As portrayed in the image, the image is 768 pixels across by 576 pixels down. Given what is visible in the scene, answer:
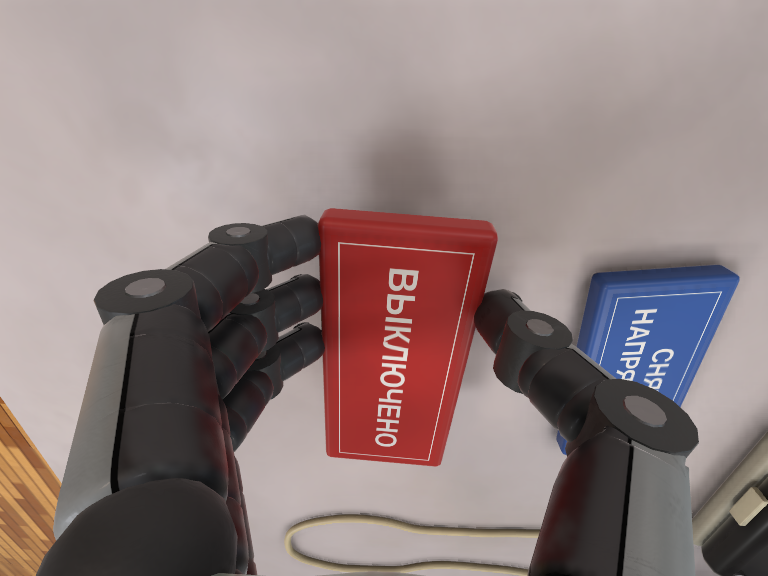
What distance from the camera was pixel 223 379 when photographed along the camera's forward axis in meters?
0.092

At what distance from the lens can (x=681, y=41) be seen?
12.7cm

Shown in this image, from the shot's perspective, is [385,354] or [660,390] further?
[660,390]

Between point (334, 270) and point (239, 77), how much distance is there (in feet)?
0.289

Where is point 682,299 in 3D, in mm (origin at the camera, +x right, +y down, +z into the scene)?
(139, 5, 165)

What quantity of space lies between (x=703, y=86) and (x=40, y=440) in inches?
17.76

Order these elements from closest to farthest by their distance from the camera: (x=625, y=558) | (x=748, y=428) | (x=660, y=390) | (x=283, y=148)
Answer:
(x=625, y=558)
(x=283, y=148)
(x=660, y=390)
(x=748, y=428)

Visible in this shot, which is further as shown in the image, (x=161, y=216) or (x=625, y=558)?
(x=161, y=216)

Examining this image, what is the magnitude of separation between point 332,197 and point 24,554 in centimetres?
340.8

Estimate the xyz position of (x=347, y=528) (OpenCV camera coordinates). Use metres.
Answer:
(-0.033, 0.216, 0.319)

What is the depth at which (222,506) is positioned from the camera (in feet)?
0.143

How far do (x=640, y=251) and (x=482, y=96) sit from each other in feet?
0.347

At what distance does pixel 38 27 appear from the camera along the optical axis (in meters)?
0.134

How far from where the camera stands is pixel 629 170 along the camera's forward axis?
15.0cm

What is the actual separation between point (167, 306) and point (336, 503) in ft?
0.950

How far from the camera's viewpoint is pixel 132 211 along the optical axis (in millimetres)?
171

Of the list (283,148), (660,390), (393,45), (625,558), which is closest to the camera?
(625,558)

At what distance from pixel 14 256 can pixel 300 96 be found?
17.8 cm

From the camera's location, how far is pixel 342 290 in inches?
5.01

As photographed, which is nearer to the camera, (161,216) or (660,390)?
(161,216)

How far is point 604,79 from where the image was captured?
0.440 ft

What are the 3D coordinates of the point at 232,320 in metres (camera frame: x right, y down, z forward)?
(-0.044, 0.009, 0.104)

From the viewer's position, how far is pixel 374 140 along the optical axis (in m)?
0.149
